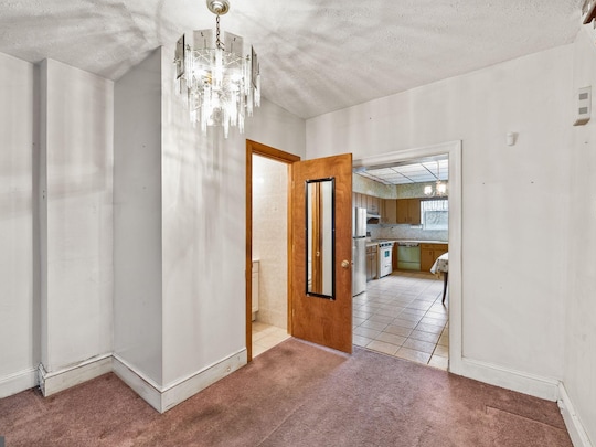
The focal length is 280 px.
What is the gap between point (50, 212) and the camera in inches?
86.2

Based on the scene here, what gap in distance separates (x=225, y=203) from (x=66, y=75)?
1.69 metres

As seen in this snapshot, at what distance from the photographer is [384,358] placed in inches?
117

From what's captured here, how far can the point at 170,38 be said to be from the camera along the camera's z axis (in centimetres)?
198

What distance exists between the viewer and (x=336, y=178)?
313 centimetres

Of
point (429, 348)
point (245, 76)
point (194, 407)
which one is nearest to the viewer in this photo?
point (245, 76)

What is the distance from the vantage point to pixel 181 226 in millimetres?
2187

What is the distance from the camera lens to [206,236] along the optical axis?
2.40 m

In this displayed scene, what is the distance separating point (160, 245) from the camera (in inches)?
81.4

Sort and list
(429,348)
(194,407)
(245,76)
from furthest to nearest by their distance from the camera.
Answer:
(429,348) > (194,407) > (245,76)

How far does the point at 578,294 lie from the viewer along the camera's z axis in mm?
2028

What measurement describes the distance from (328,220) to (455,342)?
5.46ft

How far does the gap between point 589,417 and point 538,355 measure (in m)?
0.71

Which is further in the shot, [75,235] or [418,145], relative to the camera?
[418,145]

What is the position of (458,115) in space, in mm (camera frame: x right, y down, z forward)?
(1447, -984, 2681)

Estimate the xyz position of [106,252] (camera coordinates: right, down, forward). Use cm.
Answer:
(-180, 27, 254)

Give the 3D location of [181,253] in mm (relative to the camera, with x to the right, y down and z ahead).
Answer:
(-929, 235, 2189)

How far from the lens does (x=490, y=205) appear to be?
2.54 metres

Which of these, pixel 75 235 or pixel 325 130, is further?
pixel 325 130

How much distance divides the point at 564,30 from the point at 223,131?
260cm

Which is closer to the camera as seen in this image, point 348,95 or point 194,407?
point 194,407

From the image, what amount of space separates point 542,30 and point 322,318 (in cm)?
301

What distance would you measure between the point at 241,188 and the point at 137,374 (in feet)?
5.99
